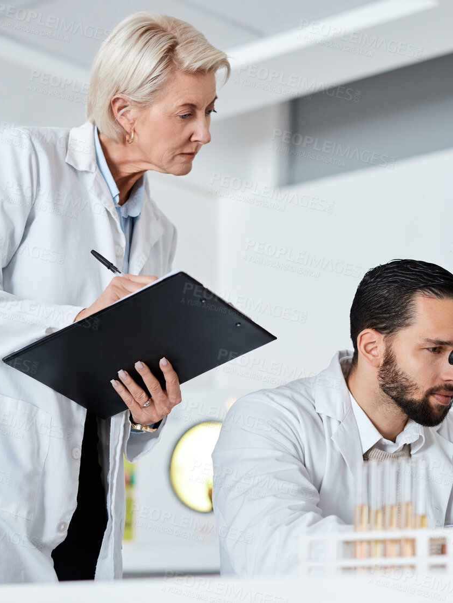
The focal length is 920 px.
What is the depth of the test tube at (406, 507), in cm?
102.3
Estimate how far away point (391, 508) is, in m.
1.026
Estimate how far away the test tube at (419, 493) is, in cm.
102.0
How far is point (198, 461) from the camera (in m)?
3.992
